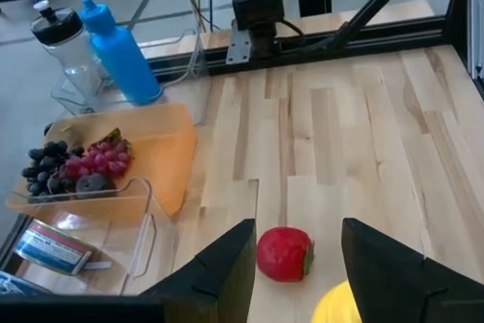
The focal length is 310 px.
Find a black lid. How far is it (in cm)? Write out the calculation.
Position in the image: (57, 25)
Endpoints: (33, 31), (78, 16)
Apparent size = √((78 − 33)² + (31 − 16)²) = 47 px
Actual size ≈ 6.5 cm
Distance = focal length × actual size / apparent size = 310 × 6.5 / 47 = 42.9 cm
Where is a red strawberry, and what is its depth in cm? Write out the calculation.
Position in the image: (286, 255)
Endpoints: (285, 227), (285, 281)
Apparent size = 281 − 227 = 54 px
Actual size ≈ 6.0 cm
Distance = focal length × actual size / apparent size = 310 × 6.0 / 54 = 34.4 cm
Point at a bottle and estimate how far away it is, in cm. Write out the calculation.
Position in the image: (113, 42)
Endpoints: (101, 60), (135, 41)
Apparent size = √((135 − 101)² + (60 − 41)²) = 39 px
Actual size ≈ 7.0 cm
Distance = focal length × actual size / apparent size = 310 × 7.0 / 39 = 55.6 cm
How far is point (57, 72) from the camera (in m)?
2.528
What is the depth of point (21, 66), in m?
2.681
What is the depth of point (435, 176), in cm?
42.9
